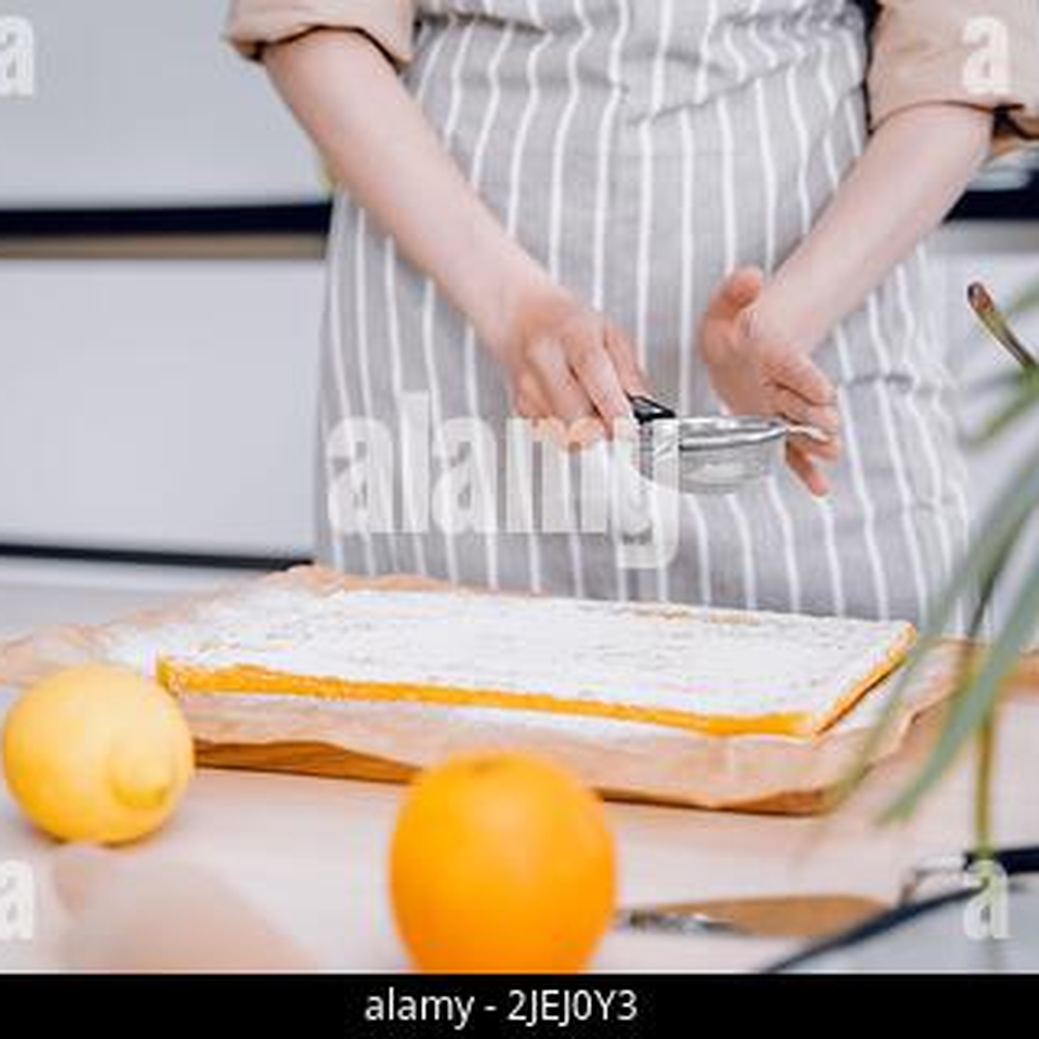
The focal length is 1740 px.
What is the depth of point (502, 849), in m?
0.562
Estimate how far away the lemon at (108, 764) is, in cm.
72.5
